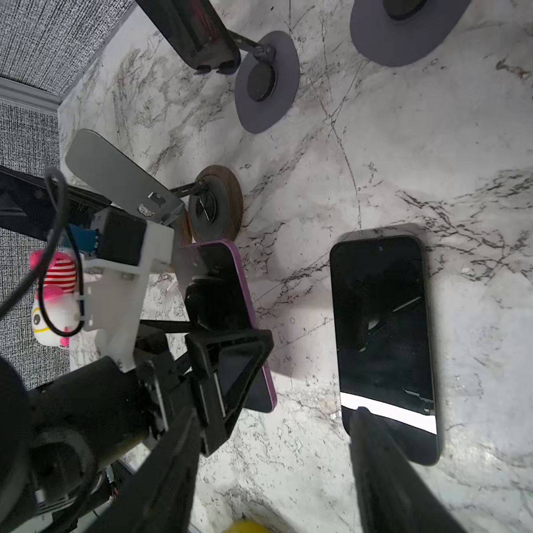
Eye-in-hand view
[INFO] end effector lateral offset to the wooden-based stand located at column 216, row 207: 2.2 in to the left
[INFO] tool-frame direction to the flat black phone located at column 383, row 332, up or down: down
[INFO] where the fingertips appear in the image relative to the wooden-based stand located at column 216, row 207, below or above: below
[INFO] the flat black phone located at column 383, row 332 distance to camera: 8.4 in
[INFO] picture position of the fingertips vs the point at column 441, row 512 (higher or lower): higher
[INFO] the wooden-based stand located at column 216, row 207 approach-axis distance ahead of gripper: 10.0 in
